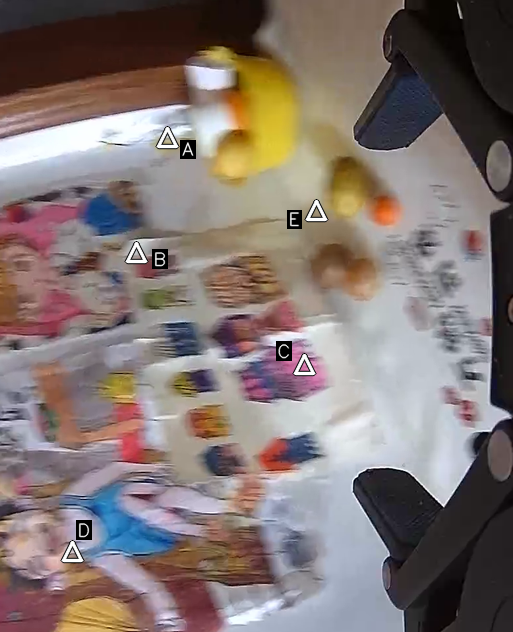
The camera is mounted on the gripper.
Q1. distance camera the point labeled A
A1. Its depth is about 0.710 m.

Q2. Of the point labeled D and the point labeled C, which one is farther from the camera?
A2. The point labeled C is more distant.

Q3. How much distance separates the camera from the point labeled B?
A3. 0.675 m, roughly.

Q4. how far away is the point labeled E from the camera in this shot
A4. Approximately 0.701 m.

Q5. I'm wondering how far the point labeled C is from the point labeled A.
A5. Around 0.395 m, point to point.

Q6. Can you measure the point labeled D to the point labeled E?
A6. Around 0.553 m.

